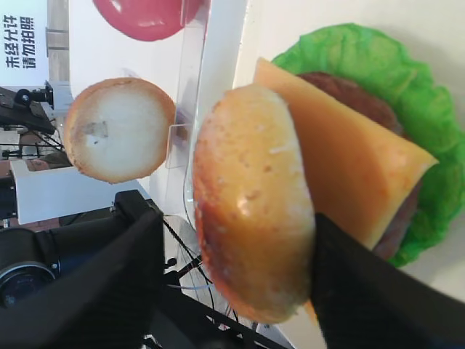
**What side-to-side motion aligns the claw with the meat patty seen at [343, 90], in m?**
From here, 0.044 m to the right.

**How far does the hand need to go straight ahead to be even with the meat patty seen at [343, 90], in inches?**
Still 1.5 in.

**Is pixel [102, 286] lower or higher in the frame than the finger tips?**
In the frame, pixel [102, 286] appears lower than the finger tips.

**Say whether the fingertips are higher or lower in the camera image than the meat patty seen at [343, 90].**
The fingertips are lower in the camera image.

